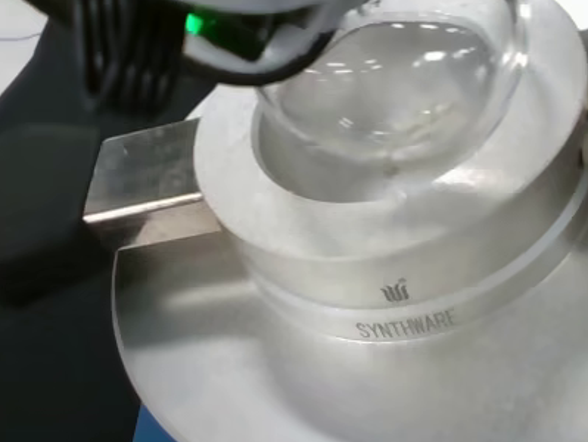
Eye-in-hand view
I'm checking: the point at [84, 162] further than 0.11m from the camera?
yes
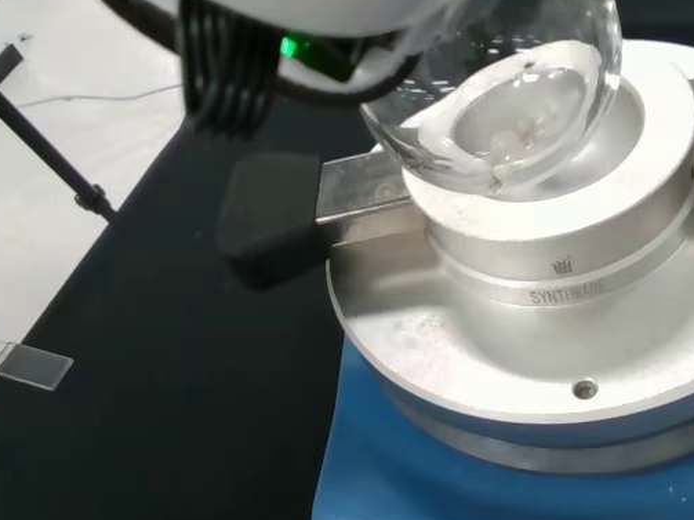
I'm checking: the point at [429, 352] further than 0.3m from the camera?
no
